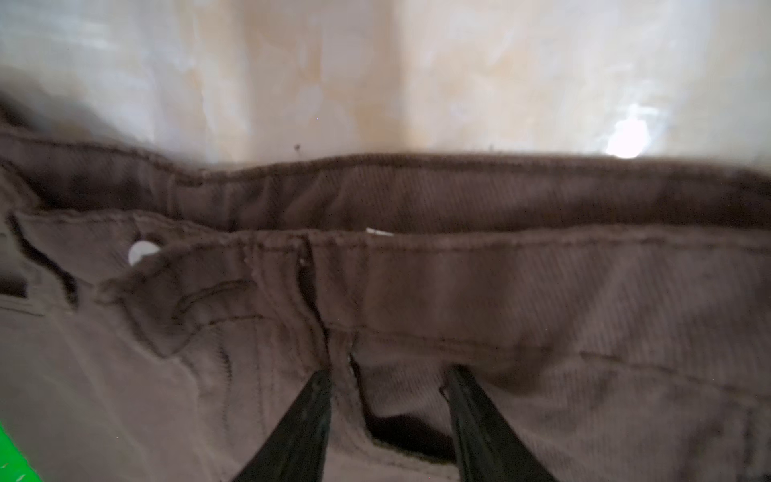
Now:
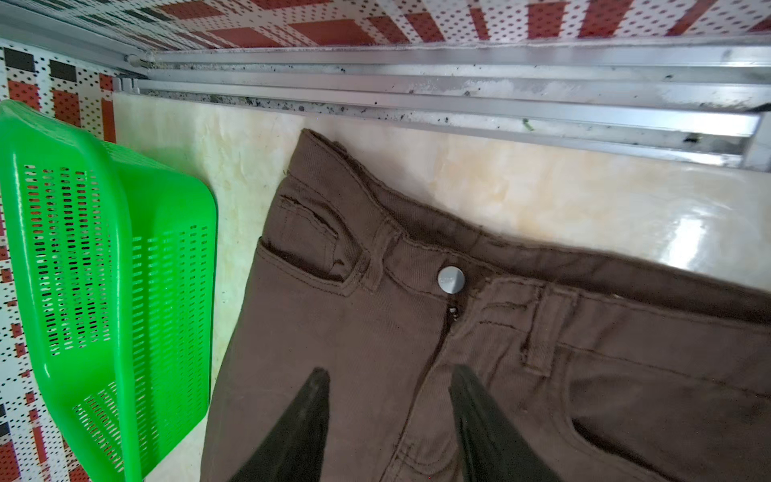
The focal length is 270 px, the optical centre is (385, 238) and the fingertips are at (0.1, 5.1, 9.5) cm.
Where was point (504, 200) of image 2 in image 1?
[322, 79]
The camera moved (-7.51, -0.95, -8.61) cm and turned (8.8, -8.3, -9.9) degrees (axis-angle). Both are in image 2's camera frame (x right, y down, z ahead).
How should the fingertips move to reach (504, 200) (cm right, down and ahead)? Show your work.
Same point in image 1: (322, 79)
Lens distortion: small
Corrected for the turn = (322, 79) rotated by (-8.8, 8.3, 9.9) degrees = (387, 128)
Disparity in x = 387 − 504 = -117 px
Pixels from centre = 387 − 385 = 2 px
Depth = (focal length × move right − pixels from centre × move ahead) / disparity = (270 × (-7.51) − 2 × (-8.61)) / (-117) = (-2027.7 − (-17.22)) / (-117) = -2010.48 / (-117) = 17.2 cm
Right of the camera ≈ 7.6 cm
Down from the camera ≈ -2.2 cm
Offset = (right, down, depth) − fingertips = (7.6, -2.2, 17.2) − (0.1, 5.1, 9.5) = (7.5, -7.3, 7.7) cm
If I closed now, would that point be between the fingertips? no
